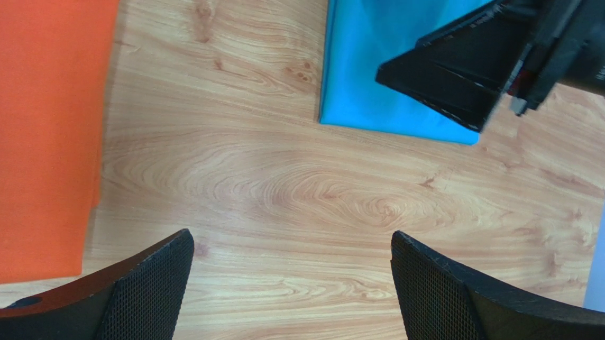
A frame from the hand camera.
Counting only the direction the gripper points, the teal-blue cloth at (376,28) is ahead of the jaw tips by 22.6cm.
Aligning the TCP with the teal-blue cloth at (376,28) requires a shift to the right.
